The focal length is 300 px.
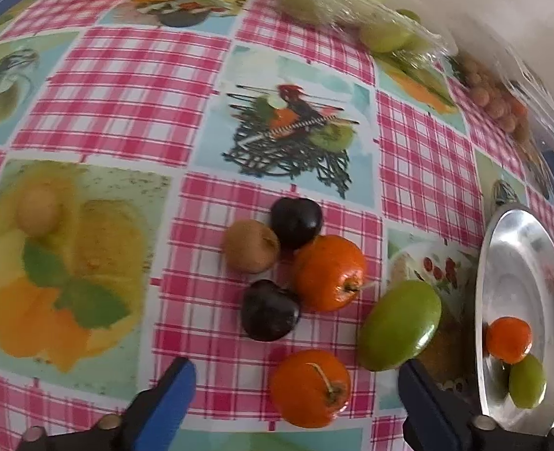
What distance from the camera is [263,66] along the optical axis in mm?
203

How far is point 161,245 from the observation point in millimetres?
141

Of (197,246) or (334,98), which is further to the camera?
(334,98)

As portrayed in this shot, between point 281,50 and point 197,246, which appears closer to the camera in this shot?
point 197,246

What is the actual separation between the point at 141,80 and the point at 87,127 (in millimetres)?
48

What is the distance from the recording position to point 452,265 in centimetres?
19.7

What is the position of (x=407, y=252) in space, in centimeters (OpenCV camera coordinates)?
(8.7, 1.6, 18.6)

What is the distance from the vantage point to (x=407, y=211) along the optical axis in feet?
0.651

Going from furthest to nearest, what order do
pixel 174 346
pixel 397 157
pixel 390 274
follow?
pixel 397 157, pixel 390 274, pixel 174 346

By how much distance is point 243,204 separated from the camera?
16.2 centimetres

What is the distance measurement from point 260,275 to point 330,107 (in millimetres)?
136

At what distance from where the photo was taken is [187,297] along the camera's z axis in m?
0.136

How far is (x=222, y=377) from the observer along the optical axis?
0.127 meters

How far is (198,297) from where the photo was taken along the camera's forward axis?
138 mm

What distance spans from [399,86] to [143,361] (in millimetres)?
296

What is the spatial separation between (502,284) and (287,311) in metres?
0.220

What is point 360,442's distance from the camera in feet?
0.435

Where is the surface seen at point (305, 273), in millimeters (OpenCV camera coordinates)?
(13, 21, 132)

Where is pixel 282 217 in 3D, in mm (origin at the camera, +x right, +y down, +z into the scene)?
(3, -4, 146)

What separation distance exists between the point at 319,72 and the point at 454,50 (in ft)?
0.508

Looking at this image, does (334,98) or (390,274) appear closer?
(390,274)

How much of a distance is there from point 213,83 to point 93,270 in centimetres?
13.8

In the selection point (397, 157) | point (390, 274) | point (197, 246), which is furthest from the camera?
point (397, 157)
